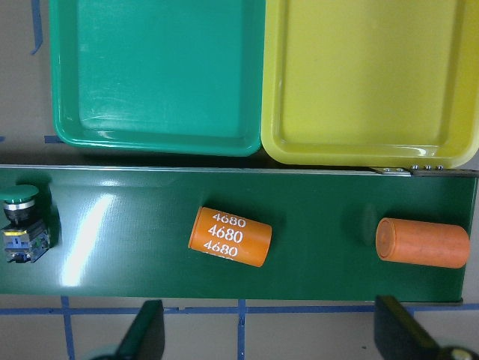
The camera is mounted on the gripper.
Would a 8 centimeters advance of the TCP along its approach vector fall short of the green button?
Yes

Camera view: the green tray at (155,75) left or right of the gripper?
left

How much should the claw move across and up or down to aim at the green button? Give it in cm. Number only. Use signs: + is left and down.
(+24, -2)

Please report the left/right offset of the plain orange cylinder at (408,241) from the gripper. Give it in cm. Number only. Positive means left.
-16

In the direction the fingers point, how far is the green tray at (155,75) ahead of the jaws? Give it in cm. Number only.
28

